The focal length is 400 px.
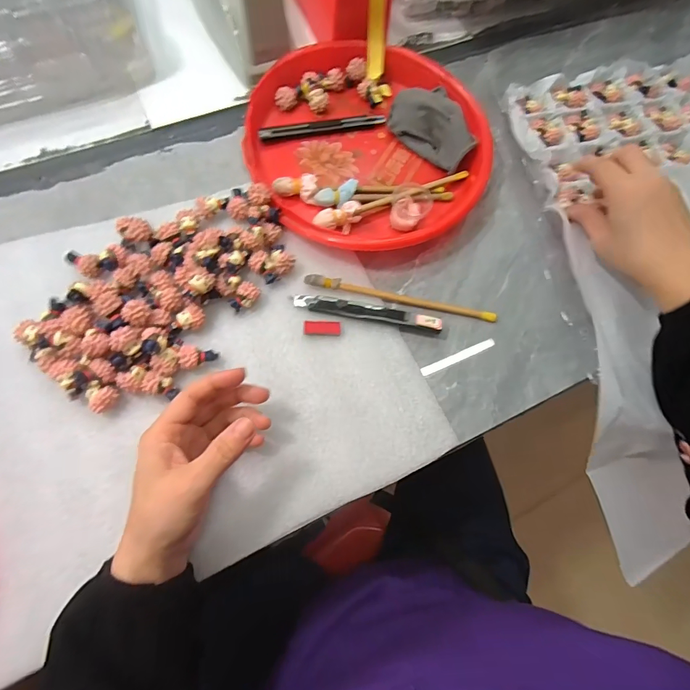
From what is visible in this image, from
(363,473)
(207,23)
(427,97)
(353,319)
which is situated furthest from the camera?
(207,23)

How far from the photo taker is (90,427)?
32.1 cm

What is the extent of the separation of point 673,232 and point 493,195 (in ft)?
0.58

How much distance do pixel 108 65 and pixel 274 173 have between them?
0.704 feet

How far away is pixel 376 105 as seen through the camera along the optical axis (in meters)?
0.45

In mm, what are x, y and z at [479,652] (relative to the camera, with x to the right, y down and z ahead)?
(72, 164, 216)

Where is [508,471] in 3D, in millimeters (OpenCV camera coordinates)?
(432, 334, 1070)

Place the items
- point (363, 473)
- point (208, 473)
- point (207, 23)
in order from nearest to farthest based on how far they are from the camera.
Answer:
point (208, 473) → point (363, 473) → point (207, 23)

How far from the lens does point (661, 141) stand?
450 millimetres

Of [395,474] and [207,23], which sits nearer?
[395,474]

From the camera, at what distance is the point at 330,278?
374 mm

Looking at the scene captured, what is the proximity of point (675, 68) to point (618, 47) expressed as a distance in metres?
0.08

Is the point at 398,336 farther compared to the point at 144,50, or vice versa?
the point at 144,50

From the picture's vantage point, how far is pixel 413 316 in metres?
0.37

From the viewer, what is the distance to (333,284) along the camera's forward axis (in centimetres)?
37.6

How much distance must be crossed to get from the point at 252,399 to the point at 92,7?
1.355ft

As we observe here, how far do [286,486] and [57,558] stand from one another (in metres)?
0.17

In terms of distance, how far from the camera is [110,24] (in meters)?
0.40

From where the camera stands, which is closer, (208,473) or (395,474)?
(208,473)

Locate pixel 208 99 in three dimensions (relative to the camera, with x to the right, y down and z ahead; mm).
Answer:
(-152, -275, 453)

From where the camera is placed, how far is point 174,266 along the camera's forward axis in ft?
1.18

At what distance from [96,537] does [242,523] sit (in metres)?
0.11

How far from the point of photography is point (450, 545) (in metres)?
0.46
